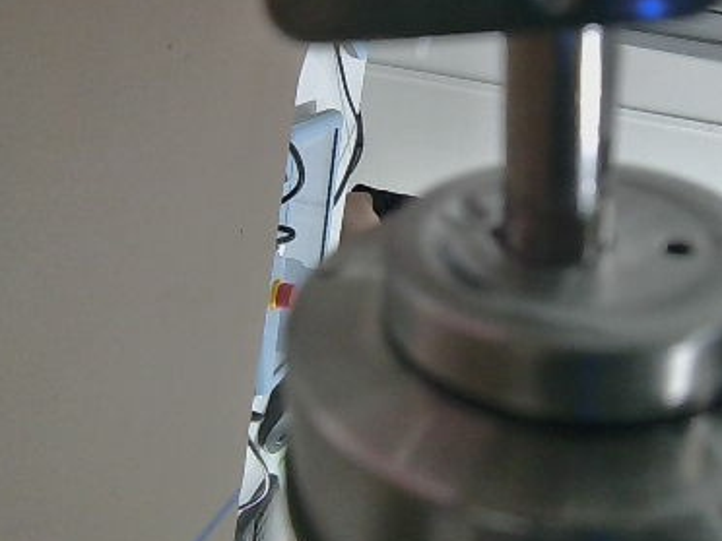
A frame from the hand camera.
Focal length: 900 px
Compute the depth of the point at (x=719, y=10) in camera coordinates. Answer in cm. 53.4 cm
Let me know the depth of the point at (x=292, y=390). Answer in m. 0.132 m
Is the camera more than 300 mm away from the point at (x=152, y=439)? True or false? True
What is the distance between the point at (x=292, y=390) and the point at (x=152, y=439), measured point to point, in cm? 39.8 cm
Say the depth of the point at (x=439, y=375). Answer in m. 0.124 m
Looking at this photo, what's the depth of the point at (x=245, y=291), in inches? 24.4 in
